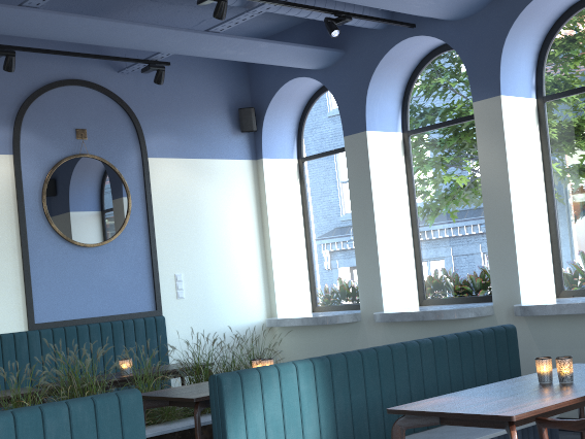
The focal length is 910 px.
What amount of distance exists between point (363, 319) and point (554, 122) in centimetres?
258

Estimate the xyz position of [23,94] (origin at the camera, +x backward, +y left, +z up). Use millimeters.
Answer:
(-8342, 2344, 1093)

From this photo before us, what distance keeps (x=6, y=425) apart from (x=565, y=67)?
5.40 metres

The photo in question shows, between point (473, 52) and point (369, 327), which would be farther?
point (369, 327)

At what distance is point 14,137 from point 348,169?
2.97m

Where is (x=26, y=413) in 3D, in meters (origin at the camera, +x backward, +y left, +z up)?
(-3.65, 1.03, -0.76)

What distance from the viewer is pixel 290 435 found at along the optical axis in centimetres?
441

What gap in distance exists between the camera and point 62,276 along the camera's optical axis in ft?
27.4

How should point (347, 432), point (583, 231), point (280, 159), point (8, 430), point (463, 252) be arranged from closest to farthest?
point (8, 430)
point (347, 432)
point (583, 231)
point (463, 252)
point (280, 159)

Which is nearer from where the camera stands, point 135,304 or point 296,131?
point 135,304

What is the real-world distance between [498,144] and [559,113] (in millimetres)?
610

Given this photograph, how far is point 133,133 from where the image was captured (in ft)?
29.4

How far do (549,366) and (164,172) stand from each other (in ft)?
18.5

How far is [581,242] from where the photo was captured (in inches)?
286

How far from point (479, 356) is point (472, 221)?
299cm

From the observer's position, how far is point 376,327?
8.47 m

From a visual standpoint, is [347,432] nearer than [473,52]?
Yes

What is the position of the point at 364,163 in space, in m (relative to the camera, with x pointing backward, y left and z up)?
(-8.52, -0.68, 0.52)

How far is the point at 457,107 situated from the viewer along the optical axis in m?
8.26

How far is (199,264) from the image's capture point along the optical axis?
9249 millimetres

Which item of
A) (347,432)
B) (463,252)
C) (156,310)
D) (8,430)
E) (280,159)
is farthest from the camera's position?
(280,159)

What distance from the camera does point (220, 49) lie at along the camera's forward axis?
315 inches

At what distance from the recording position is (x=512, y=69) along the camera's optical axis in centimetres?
735
